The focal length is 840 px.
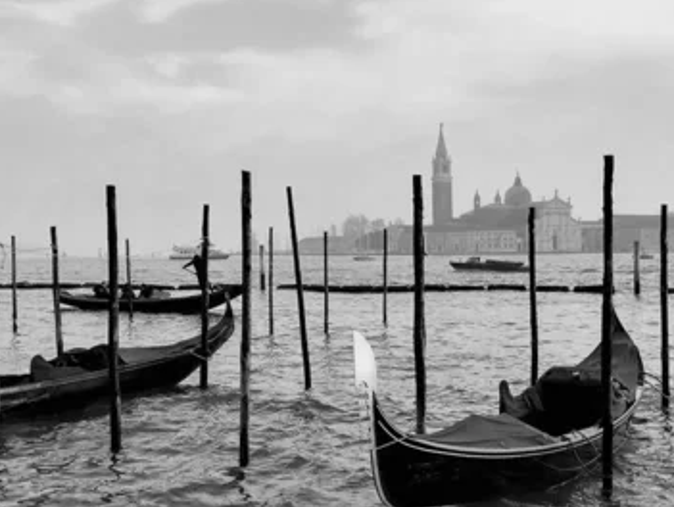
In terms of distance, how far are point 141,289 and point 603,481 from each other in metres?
28.2

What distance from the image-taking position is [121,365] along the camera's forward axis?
1349 cm

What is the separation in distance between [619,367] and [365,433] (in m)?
3.60

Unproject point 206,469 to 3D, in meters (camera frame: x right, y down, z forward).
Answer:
(-1.44, 2.40, 9.43)

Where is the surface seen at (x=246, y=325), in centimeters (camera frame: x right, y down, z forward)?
(-103, 84, 982)

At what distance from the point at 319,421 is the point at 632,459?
4450mm

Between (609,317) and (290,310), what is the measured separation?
27.3 metres

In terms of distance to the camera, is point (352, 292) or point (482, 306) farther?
point (352, 292)

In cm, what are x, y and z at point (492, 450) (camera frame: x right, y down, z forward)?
(137, 174, 728)

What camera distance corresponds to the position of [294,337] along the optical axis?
2380cm

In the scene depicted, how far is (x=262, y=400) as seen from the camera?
13.7 m

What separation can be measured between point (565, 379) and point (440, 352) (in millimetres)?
10693

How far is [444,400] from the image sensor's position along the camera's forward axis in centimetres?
1361

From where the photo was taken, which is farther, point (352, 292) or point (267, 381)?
point (352, 292)

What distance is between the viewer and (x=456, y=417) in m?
12.2

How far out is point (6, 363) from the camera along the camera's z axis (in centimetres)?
1929

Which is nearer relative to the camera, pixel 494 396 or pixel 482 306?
pixel 494 396

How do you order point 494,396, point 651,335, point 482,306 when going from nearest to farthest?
1. point 494,396
2. point 651,335
3. point 482,306

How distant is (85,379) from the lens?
40.6ft

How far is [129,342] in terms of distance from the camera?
24.5 meters

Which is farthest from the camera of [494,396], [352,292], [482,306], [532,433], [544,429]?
[352,292]

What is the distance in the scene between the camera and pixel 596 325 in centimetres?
2679

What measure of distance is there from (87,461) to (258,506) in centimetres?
277
